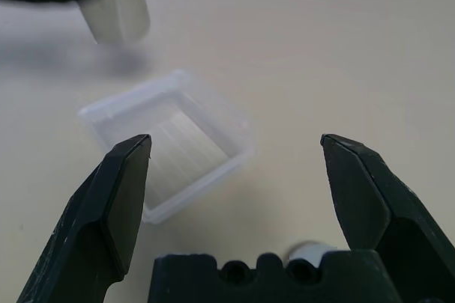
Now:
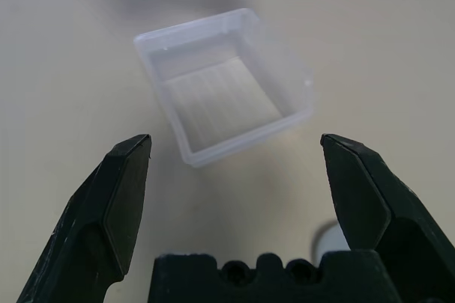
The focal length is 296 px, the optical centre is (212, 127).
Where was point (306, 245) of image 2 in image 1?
hidden
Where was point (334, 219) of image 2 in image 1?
[293, 243]
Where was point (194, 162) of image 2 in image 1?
[154, 219]
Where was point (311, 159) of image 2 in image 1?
[262, 192]
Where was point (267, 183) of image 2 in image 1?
[226, 224]
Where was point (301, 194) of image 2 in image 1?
[259, 226]
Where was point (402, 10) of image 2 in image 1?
[315, 48]
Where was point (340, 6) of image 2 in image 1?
[264, 52]
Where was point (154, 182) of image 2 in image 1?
hidden
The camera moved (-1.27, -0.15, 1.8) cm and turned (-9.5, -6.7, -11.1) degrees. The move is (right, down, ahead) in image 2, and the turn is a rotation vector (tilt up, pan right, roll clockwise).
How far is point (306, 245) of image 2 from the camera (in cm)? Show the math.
Match in image 1: hidden, so can't triangulate
Depth by eye ≈ 17.9 cm
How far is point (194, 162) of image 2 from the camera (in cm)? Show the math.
Match in image 1: (154, 219)
Lens distortion: small
With the camera's turn undone = (154, 219) rotated by (9.5, 6.7, 11.1) degrees = (179, 158)
Shift in x = 179 - 194 = -15 px
Pixels from centre = 179 - 212 = -33 px
Depth = (focal length * move right - pixels from centre * move ahead) / shift = (296 * (-1.27) - (-33) * 1.8) / (-15) = (-375.92 - (-59.4)) / (-15) = -316.52 / (-15) = 21.1 cm
